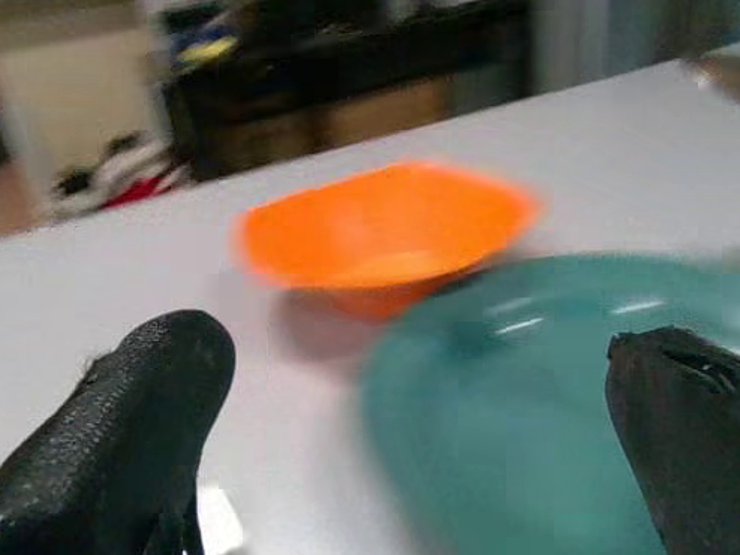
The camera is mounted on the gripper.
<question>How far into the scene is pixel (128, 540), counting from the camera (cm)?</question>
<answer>That's 6.6 cm.</answer>
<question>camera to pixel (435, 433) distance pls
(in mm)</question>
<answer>Pixel (435, 433) sits about 276 mm away.</answer>
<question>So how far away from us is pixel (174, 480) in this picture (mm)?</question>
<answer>That's 77 mm.</answer>
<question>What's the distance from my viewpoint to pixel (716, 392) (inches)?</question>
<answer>Looks like 2.9 in.</answer>
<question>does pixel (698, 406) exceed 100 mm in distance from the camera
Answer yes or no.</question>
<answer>No</answer>
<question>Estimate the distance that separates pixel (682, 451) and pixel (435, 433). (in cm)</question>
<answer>They're about 20.3 cm apart.</answer>
